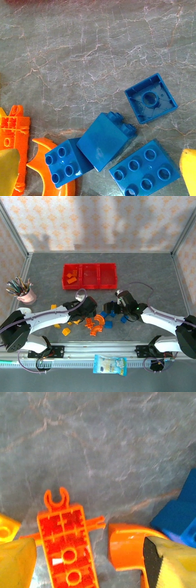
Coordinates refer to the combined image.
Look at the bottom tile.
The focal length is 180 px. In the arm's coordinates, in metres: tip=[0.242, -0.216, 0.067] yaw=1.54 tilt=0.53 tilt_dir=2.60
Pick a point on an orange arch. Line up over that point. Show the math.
Orange arch: pixel (125, 550)
Spot straight below the gripper: (75, 529)
Gap right in the picture ≈ 0.043 m
Gap up in the picture ≈ -0.023 m
Picture right, in the arm's axes = (cos(yaw), sin(yaw)) = (cos(1.54), sin(1.54)) = (0.031, 1.000)
Picture up, in the arm's axes = (-sin(yaw), cos(yaw)) = (-1.000, 0.031)
Move = gap right × picture right + gap up × picture up = 0.043 × (0.031, 1.000) + (-0.023) × (-1.000, 0.031) = (0.024, 0.042) m
Goal = tip + move = (0.242, -0.216) + (0.024, 0.042) = (0.266, -0.174) m
Length of the move = √(0.024² + 0.042²) = 0.048 m
Lined up before moving (within 0.02 m)? 0.048 ≥ 0.02, so no
